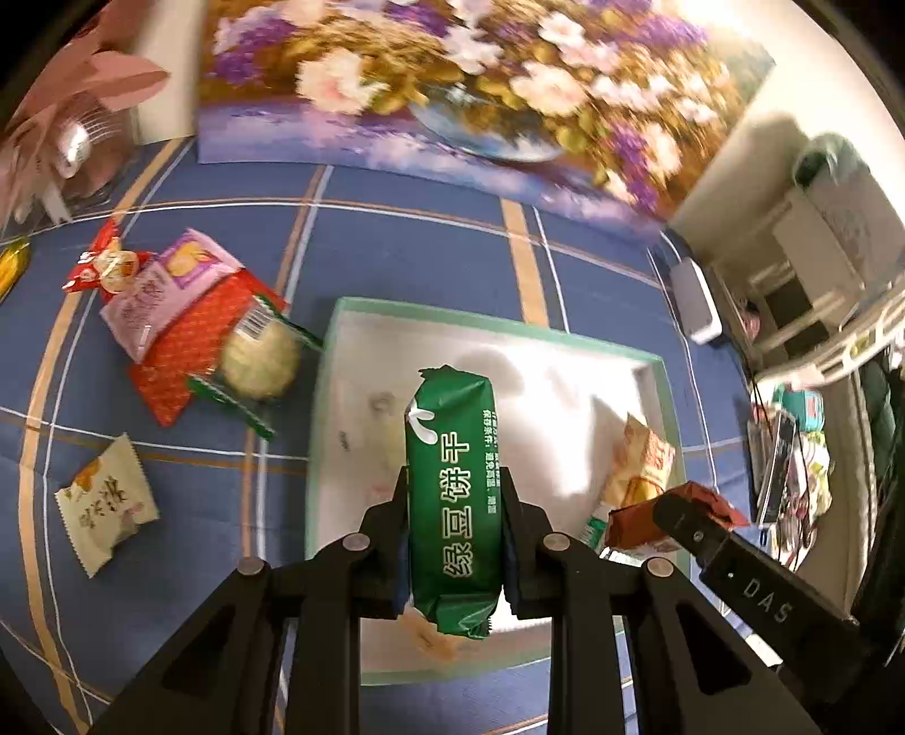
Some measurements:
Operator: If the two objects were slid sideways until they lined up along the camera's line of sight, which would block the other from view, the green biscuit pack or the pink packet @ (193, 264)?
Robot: the green biscuit pack
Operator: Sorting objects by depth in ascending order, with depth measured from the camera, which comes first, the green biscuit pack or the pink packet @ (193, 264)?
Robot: the green biscuit pack
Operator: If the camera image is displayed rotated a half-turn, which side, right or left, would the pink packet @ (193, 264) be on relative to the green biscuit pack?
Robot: right
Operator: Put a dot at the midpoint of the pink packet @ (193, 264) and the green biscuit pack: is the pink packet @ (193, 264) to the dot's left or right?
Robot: left
